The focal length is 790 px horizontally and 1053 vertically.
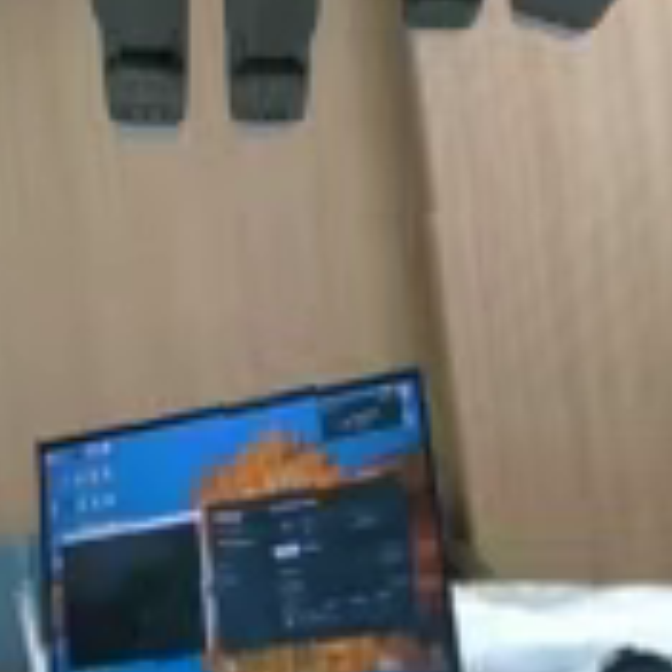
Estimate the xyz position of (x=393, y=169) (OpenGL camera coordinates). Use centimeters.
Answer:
(20.1, 45.6, -289.4)

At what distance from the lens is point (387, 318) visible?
287.8 cm

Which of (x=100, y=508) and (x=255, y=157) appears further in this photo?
(x=255, y=157)

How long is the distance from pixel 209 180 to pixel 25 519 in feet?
3.647

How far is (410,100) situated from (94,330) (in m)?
1.268

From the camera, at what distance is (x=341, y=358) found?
2849 millimetres

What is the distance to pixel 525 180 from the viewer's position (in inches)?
106.57

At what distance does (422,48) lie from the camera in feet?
8.773

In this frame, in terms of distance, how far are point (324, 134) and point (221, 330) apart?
65.2cm

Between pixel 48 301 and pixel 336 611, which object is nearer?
pixel 336 611

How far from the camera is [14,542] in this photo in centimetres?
260.0

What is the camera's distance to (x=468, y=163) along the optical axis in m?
2.682

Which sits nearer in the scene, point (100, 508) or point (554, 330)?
point (100, 508)

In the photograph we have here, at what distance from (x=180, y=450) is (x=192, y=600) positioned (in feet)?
0.497

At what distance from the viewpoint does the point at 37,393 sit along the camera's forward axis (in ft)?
8.794

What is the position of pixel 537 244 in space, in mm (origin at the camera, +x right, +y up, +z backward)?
(654, 231, -2701)

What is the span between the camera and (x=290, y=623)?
1.036 m

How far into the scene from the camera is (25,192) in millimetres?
2701

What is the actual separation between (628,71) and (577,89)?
0.188m

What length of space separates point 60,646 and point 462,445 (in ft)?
5.813

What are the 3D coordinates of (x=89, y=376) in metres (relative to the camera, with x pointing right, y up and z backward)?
(-0.874, -0.108, -2.711)
